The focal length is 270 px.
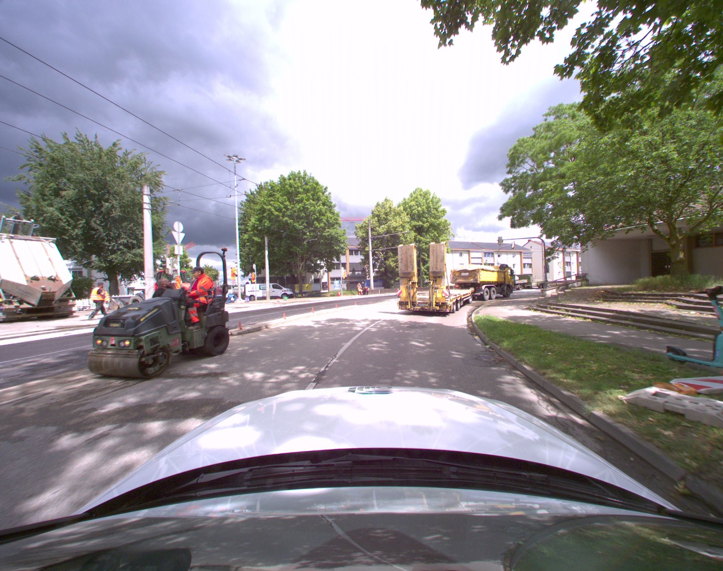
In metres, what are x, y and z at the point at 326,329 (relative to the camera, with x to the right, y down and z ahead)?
(-1.35, 1.54, 9.22)

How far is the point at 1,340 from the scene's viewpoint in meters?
8.14

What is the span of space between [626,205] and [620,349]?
1023 cm

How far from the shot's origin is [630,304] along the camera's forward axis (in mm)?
10150

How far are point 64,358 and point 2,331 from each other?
7484 mm

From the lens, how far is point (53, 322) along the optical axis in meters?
12.7

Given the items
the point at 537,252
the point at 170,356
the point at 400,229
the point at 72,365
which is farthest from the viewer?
the point at 537,252

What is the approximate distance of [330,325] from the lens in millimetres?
10188

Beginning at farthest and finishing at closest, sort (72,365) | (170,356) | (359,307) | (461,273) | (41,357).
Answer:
(461,273), (359,307), (41,357), (72,365), (170,356)

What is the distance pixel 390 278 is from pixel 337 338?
35600 mm

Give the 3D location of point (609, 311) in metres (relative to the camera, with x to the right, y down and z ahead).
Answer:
(8.44, 0.93, 9.39)

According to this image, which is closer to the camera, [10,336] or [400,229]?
[10,336]

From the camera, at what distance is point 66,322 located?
12473 millimetres

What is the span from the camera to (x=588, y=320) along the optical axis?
9027 millimetres

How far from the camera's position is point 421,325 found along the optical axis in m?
10.2

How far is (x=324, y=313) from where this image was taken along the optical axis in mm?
14313

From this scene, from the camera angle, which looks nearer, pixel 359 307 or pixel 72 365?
pixel 72 365

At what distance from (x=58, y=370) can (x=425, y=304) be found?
11.7 meters

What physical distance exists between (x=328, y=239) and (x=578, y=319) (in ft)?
76.0

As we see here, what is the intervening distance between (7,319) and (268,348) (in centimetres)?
1524

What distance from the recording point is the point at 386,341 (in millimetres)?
7326

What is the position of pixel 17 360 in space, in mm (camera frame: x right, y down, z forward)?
(-7419, 1597, 5750)

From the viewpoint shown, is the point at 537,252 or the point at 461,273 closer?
the point at 461,273
